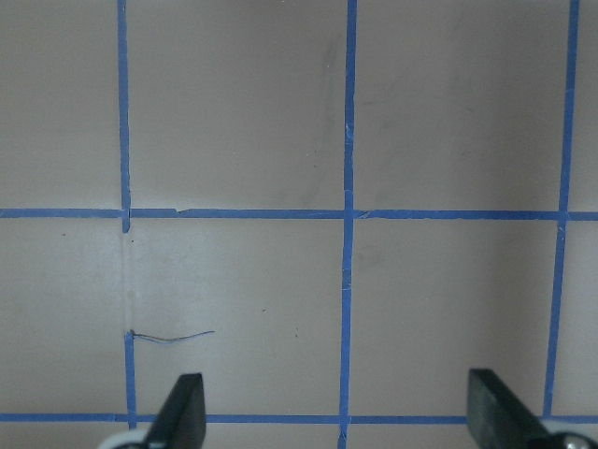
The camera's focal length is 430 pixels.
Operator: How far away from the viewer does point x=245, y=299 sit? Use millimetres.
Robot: 491 millimetres
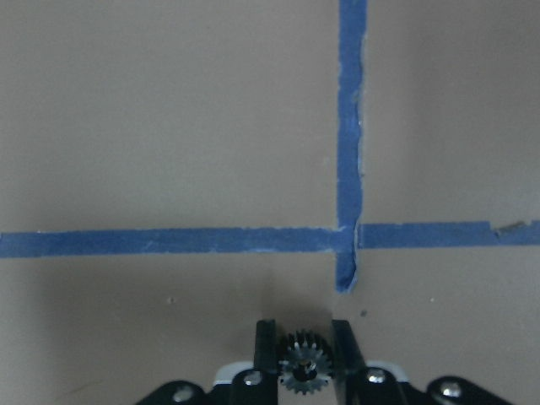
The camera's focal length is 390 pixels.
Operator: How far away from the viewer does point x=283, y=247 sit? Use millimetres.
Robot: 153 millimetres
